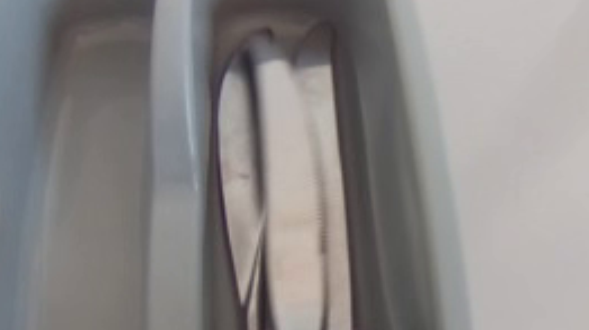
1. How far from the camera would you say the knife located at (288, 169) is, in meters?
About 0.16m
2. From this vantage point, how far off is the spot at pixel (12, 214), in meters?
About 0.14m
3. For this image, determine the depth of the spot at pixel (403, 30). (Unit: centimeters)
About 13cm
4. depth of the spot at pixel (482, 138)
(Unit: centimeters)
About 19cm
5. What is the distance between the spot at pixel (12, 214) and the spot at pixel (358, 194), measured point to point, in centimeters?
About 11cm
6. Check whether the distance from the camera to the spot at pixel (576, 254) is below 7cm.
No
